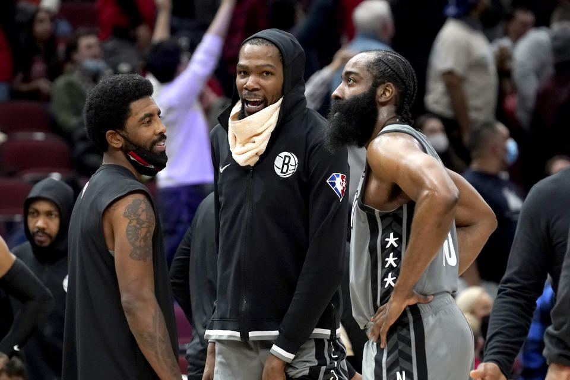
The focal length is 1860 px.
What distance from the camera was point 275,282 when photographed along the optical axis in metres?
7.83

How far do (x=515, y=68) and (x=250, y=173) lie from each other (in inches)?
537

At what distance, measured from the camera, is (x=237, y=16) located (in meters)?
20.9

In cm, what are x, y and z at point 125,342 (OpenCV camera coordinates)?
(-67, 64, 782)

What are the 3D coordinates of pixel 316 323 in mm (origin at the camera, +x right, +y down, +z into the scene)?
(131, 551, 7707)

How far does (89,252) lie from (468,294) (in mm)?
6660

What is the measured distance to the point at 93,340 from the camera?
7836mm

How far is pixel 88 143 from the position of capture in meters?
18.9

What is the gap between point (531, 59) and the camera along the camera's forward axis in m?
21.1

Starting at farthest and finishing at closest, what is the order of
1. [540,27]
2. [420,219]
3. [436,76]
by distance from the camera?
[540,27] → [436,76] → [420,219]

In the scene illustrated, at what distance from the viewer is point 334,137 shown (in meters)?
7.70

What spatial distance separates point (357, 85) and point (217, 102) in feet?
33.0

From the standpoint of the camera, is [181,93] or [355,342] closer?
[355,342]

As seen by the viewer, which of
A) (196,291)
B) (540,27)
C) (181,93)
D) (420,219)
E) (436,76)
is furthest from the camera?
(540,27)

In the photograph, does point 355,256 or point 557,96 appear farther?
point 557,96

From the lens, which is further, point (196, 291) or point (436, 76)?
point (436, 76)

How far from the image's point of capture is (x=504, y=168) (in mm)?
16937

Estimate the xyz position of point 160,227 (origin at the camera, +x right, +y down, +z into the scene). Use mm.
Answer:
(-541, 162, 8117)

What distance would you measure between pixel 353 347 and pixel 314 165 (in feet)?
7.77

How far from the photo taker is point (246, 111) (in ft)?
27.0

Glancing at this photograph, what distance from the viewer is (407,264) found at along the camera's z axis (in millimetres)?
6953

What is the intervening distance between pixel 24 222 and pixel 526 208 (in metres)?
4.40

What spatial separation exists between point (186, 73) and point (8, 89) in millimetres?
6365
